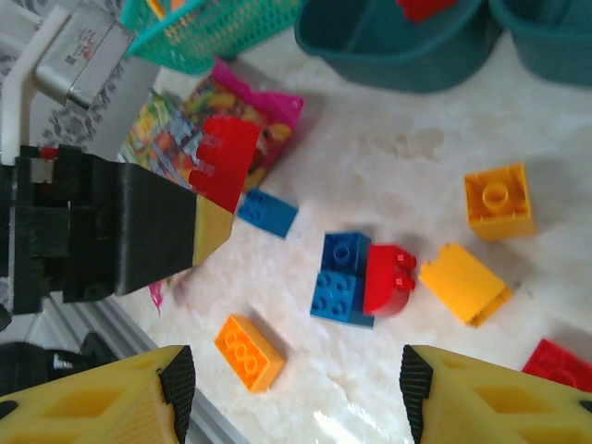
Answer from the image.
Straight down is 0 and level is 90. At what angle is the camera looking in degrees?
42°.
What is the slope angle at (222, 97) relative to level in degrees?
32°.
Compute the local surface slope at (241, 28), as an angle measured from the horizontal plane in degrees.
74°.
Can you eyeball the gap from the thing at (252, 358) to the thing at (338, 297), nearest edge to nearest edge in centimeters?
6.1 centimeters.
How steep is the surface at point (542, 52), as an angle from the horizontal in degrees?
77°.
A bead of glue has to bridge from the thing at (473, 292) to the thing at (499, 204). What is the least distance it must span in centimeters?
1.1 centimeters.
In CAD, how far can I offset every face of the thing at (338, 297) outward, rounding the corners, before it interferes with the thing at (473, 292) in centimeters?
3.8 centimeters.
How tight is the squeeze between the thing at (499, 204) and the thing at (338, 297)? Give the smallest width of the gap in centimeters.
7.5 centimeters.
